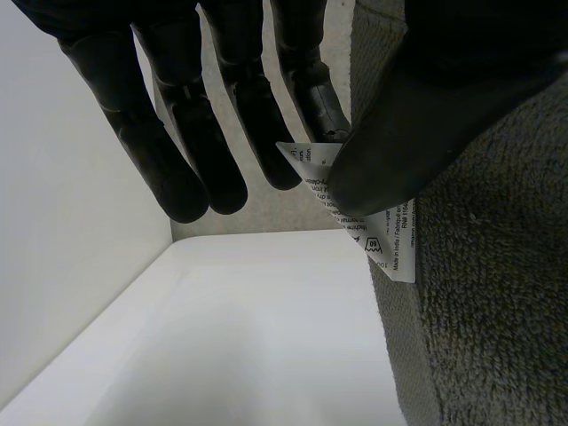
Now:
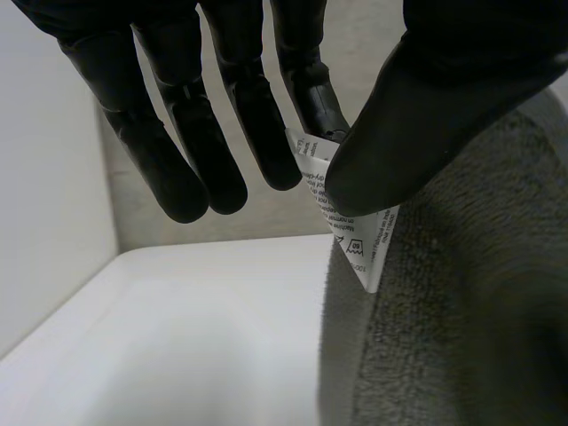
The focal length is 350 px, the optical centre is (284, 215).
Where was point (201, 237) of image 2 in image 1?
[252, 227]
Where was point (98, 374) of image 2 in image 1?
[168, 354]
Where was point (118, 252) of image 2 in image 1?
[172, 240]
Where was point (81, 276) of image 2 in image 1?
[140, 262]
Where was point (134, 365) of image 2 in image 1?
[201, 348]
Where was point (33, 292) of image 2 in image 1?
[100, 274]
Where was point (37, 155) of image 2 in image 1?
[104, 143]
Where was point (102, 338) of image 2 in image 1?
[167, 321]
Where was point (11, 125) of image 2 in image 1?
[83, 113]
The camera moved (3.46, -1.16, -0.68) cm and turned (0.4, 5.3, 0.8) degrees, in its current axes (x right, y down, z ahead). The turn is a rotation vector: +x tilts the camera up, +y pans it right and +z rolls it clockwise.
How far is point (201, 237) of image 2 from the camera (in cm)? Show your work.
In image 1: (252, 227)
Lens distortion: small
With the camera's turn undone = (252, 227) rotated by (-0.4, -5.3, -0.8) degrees = (219, 230)
Shift in x = 219 - 201 = 18 px
Pixels from centre = 219 - 284 = -65 px
Depth = (focal length * move right - pixels from centre * move ahead) / shift = (350 * 3.46 - (-65) * (-0.68)) / 18 = (1211 - 44.2) / 18 = 1166.8 / 18 = 64.8 cm
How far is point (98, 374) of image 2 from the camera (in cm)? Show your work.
In image 1: (168, 354)
Lens distortion: small
With the camera's turn undone = (168, 354) rotated by (-0.4, -5.3, -0.8) degrees = (133, 364)
Shift in x = 133 - 98 = 35 px
Pixels from centre = 133 - 284 = -151 px
Depth = (focal length * move right - pixels from centre * move ahead) / shift = (350 * 3.46 - (-151) * (-0.68)) / 35 = (1211 - 102.68) / 35 = 1108.32 / 35 = 31.7 cm
